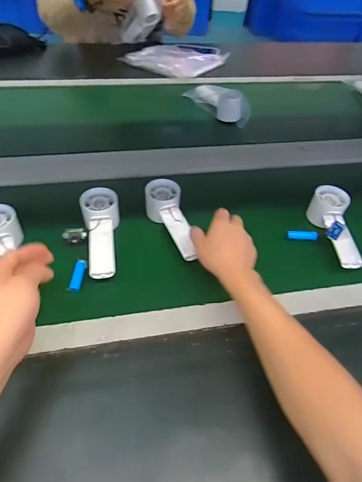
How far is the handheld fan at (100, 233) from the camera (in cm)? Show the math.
Endpoints: (97, 187), (108, 278)
True span ≈ 14.2 cm
Span in the image = √((108 - 97)² + (278 - 187)²) = 92 px
Focal length ≈ 350 px
Distance from the camera = focal length × true span / span in the image = 350 × 14.2 / 92 = 54.0 cm
